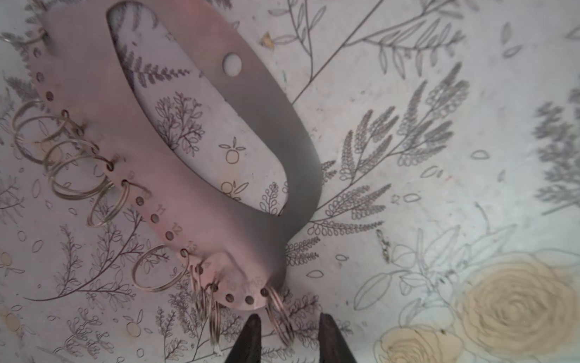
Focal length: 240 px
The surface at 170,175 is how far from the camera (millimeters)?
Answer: 105
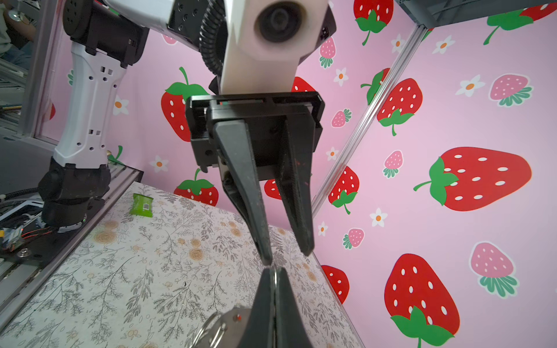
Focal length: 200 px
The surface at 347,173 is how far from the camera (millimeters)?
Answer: 868
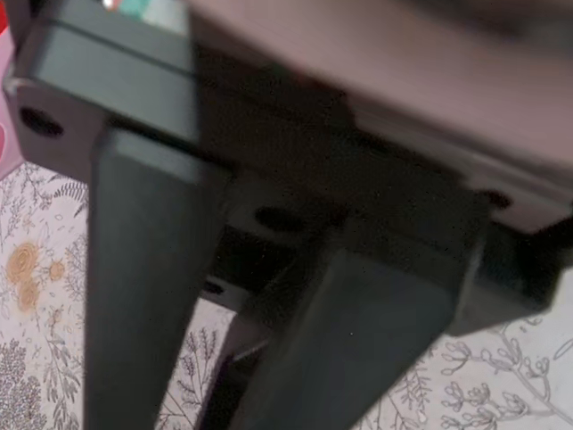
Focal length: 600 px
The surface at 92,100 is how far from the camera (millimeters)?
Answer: 85
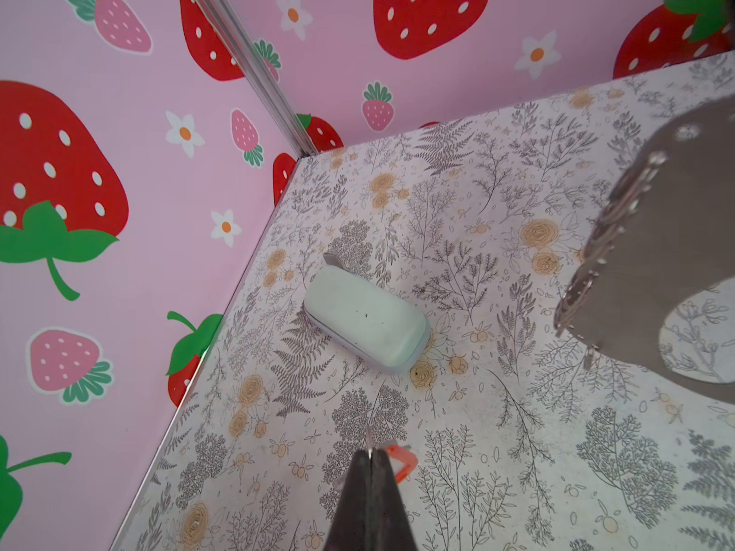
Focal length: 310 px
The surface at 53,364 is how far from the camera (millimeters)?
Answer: 364
